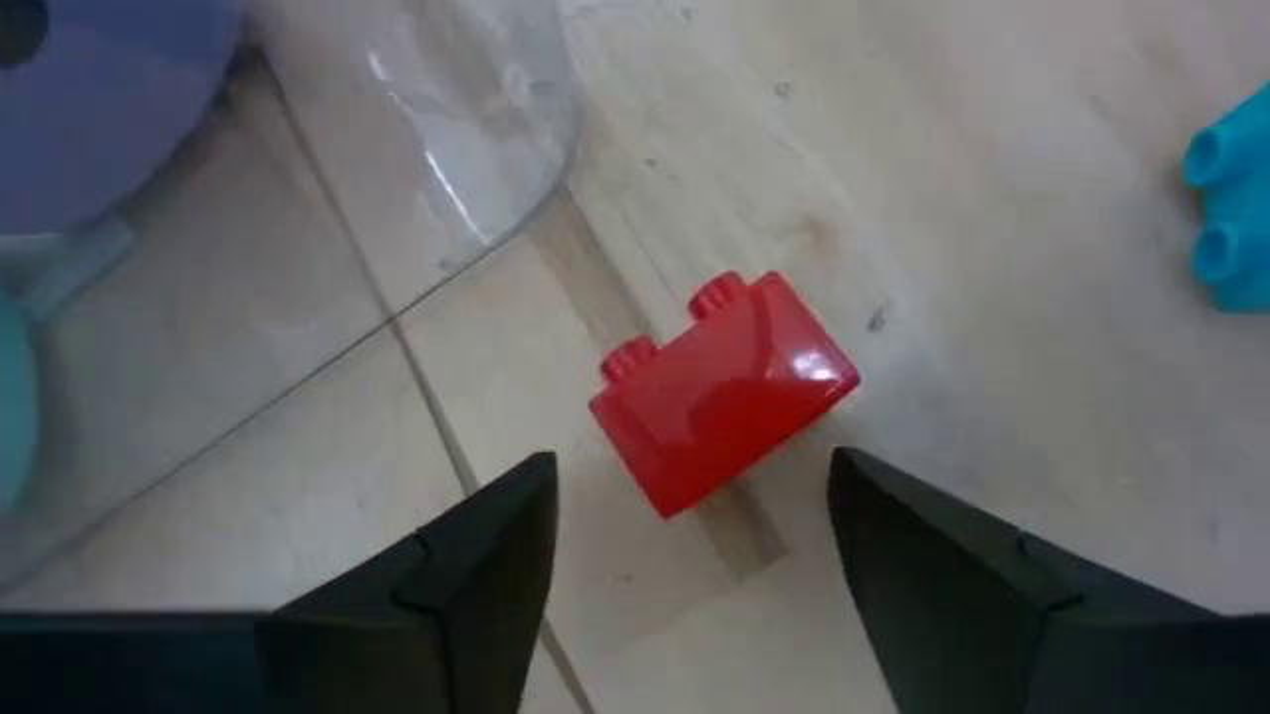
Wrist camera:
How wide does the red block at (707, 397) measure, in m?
0.019 m
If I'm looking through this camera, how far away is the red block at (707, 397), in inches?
3.3 in
